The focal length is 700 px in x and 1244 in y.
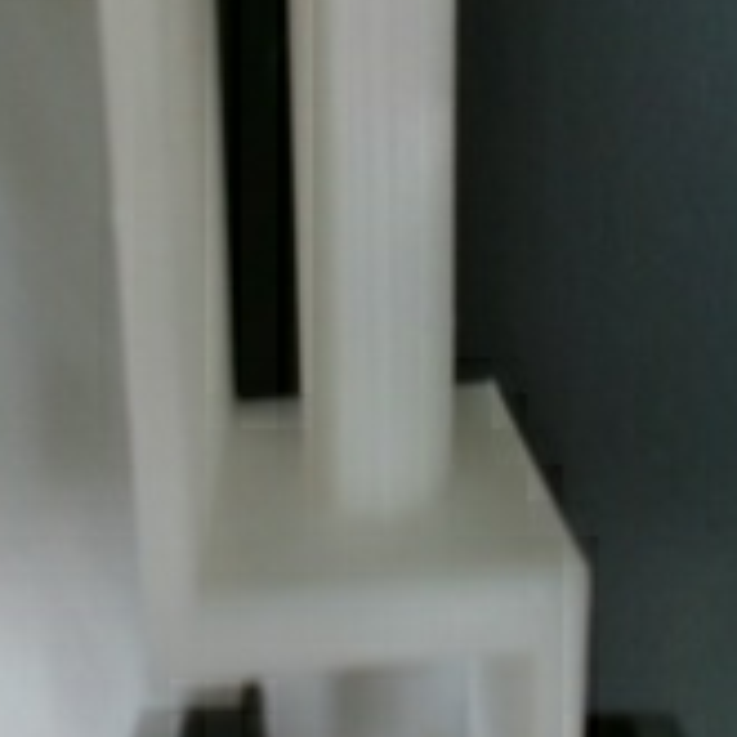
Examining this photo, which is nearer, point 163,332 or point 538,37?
point 163,332

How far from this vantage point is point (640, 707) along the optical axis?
0.09 metres

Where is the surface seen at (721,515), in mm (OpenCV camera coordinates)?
(44, 10, 89)

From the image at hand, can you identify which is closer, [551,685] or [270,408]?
[551,685]

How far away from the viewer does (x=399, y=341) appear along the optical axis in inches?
2.49

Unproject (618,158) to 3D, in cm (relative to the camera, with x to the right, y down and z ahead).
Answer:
(2.8, -1.3, 8.1)

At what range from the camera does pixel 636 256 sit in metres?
0.08

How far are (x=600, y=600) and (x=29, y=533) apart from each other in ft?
0.23

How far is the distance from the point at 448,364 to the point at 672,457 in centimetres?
3.8

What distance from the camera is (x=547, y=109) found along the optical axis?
8.0 cm

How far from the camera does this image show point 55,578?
0.08 meters

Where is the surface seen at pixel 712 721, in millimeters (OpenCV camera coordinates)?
(45, 26, 94)

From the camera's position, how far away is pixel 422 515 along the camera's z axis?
0.06m

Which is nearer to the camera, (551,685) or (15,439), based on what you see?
(551,685)

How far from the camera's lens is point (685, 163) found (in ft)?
0.27

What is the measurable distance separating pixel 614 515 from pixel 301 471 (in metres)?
0.04

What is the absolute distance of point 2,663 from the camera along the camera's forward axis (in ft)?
0.27

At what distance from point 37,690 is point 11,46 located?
0.04m

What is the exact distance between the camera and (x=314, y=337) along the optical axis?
0.07 meters

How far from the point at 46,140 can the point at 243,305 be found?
0.074 ft
